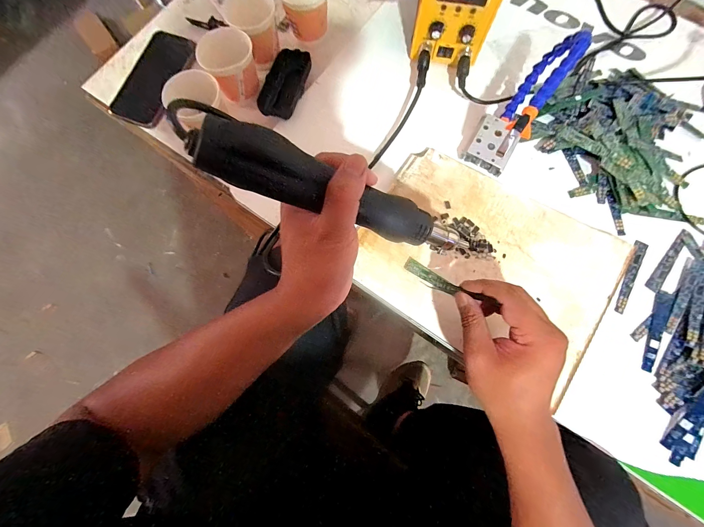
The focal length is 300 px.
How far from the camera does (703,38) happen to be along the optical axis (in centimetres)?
45.7

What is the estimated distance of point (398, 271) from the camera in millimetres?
371

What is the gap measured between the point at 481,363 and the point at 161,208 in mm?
1571

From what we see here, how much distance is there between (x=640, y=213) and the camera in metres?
0.394

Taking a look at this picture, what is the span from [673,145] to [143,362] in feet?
2.331

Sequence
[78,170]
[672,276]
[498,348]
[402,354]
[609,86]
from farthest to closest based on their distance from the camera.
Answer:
[78,170], [402,354], [609,86], [672,276], [498,348]

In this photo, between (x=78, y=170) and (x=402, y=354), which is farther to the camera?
(x=78, y=170)

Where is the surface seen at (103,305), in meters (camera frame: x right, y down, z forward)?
(-1.125, 0.189, 1.364)

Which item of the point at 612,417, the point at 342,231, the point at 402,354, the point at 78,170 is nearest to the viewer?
the point at 342,231

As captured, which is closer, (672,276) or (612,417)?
(612,417)

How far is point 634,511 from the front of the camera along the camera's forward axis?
0.977 ft

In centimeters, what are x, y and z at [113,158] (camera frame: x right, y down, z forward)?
(-101.2, -44.8, 128.1)

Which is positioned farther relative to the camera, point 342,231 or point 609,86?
point 609,86

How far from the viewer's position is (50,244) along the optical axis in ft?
3.881

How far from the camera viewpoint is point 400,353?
3.399 ft

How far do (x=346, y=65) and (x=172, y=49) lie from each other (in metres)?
0.298

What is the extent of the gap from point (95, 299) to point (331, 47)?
148.2 cm

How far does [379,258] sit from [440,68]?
0.309 metres

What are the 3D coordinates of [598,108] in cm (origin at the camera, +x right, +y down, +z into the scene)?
(33.5, -21.0, 40.9)

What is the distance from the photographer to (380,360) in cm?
102.4

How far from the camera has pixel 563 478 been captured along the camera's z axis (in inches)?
10.08

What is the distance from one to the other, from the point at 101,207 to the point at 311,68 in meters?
1.217

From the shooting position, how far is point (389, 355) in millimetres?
1031
